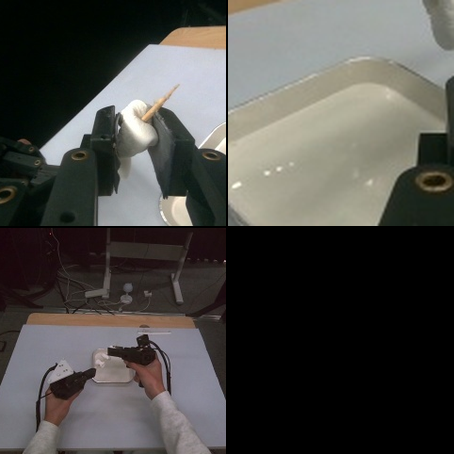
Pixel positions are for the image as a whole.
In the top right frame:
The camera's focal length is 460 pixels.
Query: Work out whether the surface at (290, 22) or the shallow metal tray at (315, 157) is the more distant one. Reply in plain English.
Result: Looks like the surface at (290, 22).
Query: Tell me how far it is between the shallow metal tray at (315, 157) and the surface at (387, 66). In cm, please. Reply in plain English.
Result: It comes to 8.9 centimeters.
Query: Does the camera see the surface at (243, 214) from a shorter distance than the surface at (315, 102)? Reply YES or NO.
Result: YES.
Query: Which one is more in the foreground, the surface at (387, 66) or the surface at (343, 39)? Reply in plain English.
Result: The surface at (387, 66) is closest.
Query: Please estimate how far the surface at (374, 49) lies from the surface at (315, 102). In cm, please. Reply in plain English.
Result: Best guess: 8.7 centimeters.
Query: what depth is the surface at (442, 81) at
In cm, please. Reply in plain English.
Result: The camera is 34.1 centimeters from the surface at (442, 81).
Query: distance camera the surface at (374, 49)
In cm, please. Reply in plain English.
Result: It's about 37.6 centimeters away.
